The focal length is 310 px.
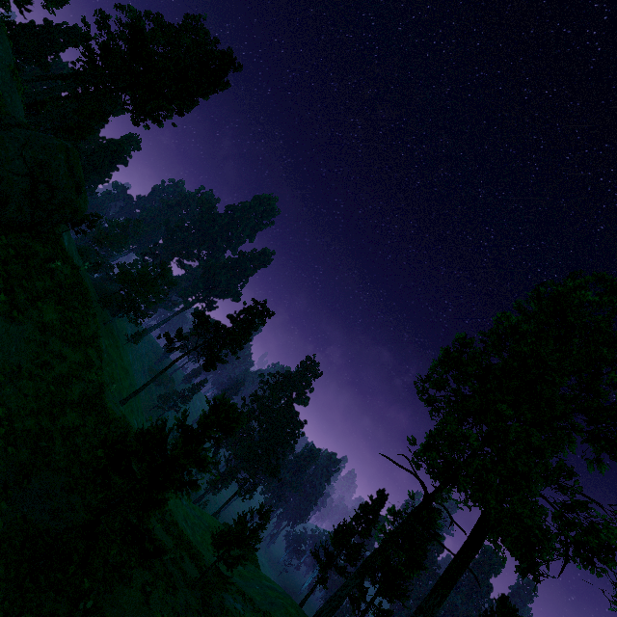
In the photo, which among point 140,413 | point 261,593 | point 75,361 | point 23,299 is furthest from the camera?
point 140,413

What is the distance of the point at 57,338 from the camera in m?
14.3

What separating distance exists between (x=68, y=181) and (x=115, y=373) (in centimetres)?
3888

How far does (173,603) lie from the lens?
15727 millimetres

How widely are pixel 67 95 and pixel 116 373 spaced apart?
1915 inches

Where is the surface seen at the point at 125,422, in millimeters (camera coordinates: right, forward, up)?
(-18117, 30594, -11329)

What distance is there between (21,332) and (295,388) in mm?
66546

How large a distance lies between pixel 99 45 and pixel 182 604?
156 feet

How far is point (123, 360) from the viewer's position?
53562 millimetres

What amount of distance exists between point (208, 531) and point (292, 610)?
14077 mm

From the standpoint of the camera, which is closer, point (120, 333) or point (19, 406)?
point (19, 406)

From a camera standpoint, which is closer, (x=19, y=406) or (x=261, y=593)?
(x=19, y=406)

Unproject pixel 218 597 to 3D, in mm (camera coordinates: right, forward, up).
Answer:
(-6565, 22469, -21029)

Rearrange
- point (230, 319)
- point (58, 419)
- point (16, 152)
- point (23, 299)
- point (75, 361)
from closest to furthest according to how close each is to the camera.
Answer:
point (16, 152) < point (23, 299) < point (58, 419) < point (75, 361) < point (230, 319)

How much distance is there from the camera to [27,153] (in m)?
11.7

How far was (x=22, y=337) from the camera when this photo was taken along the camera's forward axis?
12305mm

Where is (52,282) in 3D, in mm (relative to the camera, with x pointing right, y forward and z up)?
(-12082, 14562, 1206)

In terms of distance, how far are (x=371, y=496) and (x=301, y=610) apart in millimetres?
15127

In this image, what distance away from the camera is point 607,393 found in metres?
20.4

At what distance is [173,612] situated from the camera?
15.2m

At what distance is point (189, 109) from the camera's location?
39.4 m

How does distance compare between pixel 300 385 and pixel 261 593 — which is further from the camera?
pixel 300 385

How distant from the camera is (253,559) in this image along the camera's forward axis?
44.4 m
